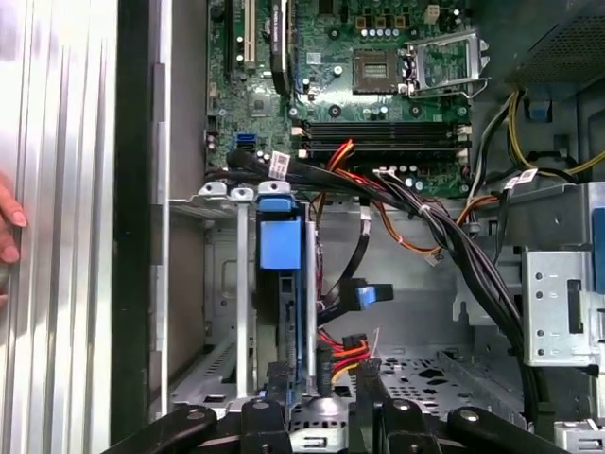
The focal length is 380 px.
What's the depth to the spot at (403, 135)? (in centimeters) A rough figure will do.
It's 34 centimeters away.
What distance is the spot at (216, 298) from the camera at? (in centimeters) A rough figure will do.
The camera is 36 centimeters from the spot at (216, 298).
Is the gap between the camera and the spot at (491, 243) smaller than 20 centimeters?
No.
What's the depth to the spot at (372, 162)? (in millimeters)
About 337 millimeters from the camera.
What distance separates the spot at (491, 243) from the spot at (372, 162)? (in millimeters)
Somewhere around 120 millimeters.
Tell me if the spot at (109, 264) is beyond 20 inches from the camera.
No.
